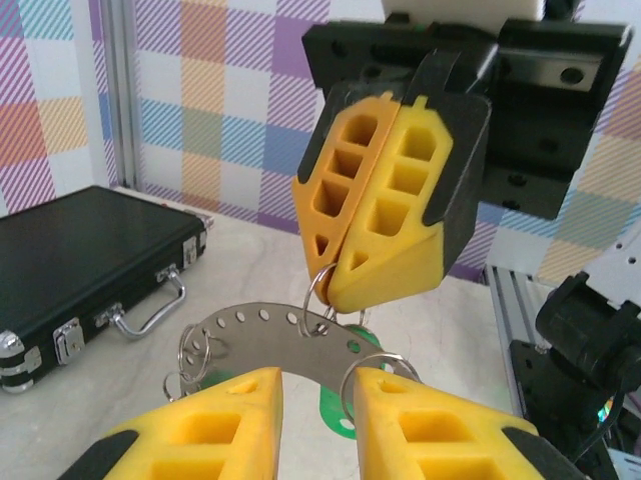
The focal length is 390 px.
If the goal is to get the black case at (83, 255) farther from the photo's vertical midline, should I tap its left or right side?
right
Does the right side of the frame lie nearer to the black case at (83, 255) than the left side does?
no
